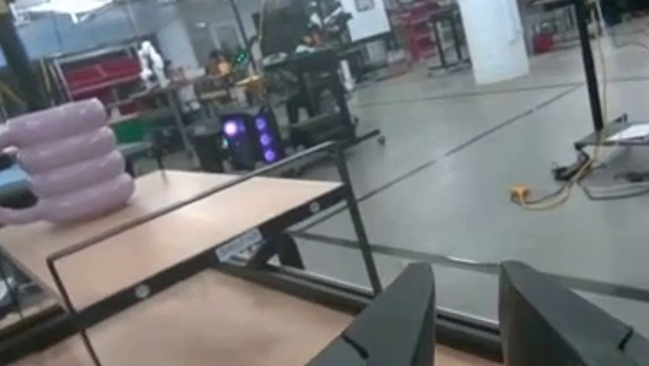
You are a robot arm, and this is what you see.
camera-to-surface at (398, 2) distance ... 18.1 ft
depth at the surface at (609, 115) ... 11.6 ft
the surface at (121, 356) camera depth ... 2.1 ft
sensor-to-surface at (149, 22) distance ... 16.2 ft
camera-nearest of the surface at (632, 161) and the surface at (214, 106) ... The surface at (632, 161)
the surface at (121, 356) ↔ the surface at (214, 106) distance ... 15.0 ft
